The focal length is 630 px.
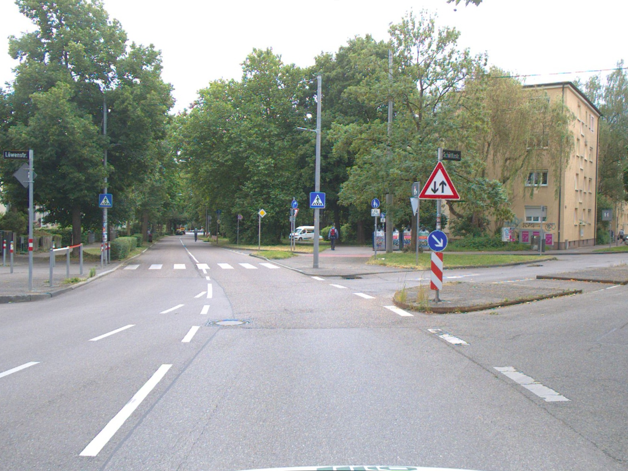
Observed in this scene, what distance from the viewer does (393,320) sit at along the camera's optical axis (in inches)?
436

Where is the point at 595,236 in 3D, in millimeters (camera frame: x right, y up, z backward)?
(29423, -54, -65293)

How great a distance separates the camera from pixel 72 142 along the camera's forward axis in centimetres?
2737

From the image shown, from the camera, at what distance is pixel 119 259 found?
1234 inches

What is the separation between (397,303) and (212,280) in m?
8.81

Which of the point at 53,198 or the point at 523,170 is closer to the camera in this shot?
the point at 53,198

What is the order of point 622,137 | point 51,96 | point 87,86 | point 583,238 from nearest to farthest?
point 51,96 < point 87,86 < point 583,238 < point 622,137

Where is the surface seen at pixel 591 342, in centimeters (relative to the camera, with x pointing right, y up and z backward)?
(391, -144, -884)

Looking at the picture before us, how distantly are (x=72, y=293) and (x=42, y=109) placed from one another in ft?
48.1

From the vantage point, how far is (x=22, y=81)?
2824cm

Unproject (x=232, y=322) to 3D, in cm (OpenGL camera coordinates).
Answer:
(-141, -142, -1098)

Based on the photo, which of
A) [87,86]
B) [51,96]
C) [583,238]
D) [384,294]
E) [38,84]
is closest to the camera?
[384,294]

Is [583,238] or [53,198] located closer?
[53,198]

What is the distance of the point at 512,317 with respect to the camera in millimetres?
11500

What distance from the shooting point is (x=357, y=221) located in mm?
63099

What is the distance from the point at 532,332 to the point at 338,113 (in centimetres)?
5142

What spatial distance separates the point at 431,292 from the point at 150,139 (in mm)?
19338

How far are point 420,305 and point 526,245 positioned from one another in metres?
38.6

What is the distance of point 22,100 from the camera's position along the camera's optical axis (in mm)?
28218

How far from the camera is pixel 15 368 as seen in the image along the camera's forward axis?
23.9 ft

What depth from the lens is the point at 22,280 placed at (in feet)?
59.0

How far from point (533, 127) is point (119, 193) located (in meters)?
29.6

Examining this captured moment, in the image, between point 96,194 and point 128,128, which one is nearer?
point 96,194
